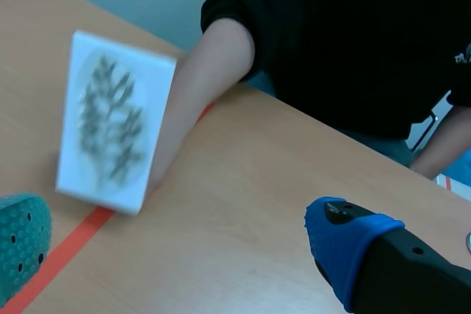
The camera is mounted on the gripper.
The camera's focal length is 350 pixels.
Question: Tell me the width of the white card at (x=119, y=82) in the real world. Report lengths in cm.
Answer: 8.9 centimetres.

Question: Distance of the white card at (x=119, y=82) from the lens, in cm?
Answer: 31.8 centimetres.

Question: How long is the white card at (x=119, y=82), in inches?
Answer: 6.0 inches.

